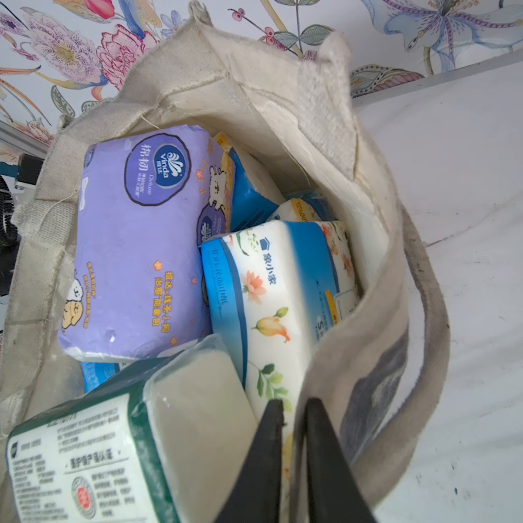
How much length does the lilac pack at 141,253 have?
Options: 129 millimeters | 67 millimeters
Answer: 129 millimeters
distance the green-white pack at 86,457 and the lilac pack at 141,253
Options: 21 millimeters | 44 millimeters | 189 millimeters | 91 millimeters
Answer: 91 millimeters
